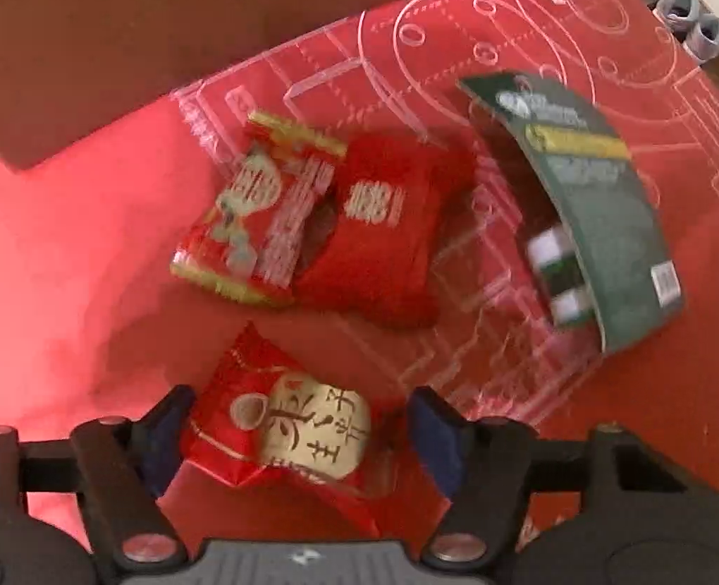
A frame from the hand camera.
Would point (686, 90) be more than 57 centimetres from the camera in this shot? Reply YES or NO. NO
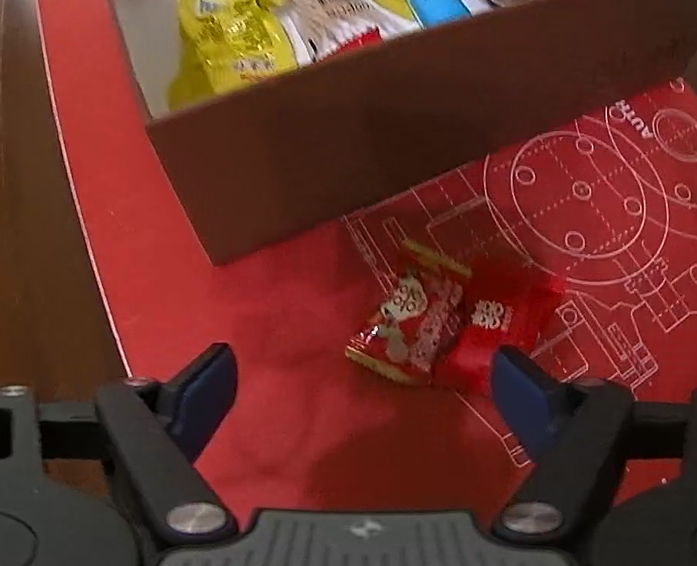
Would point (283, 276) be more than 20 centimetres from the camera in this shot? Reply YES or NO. YES
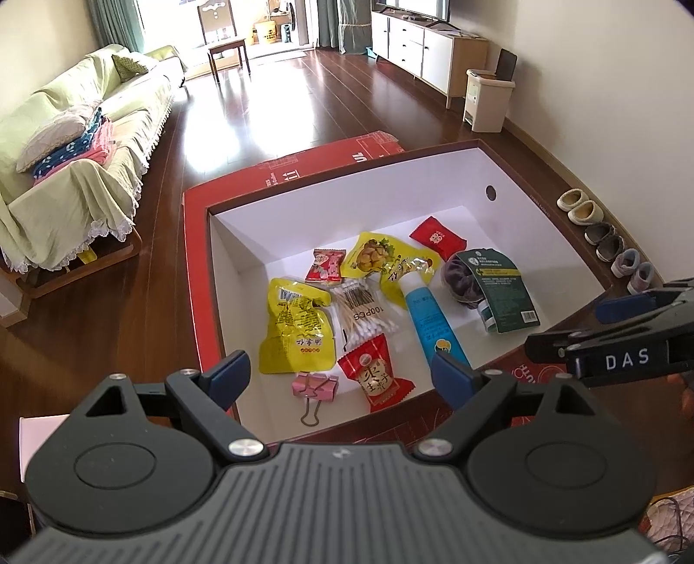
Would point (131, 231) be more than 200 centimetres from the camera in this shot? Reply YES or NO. NO
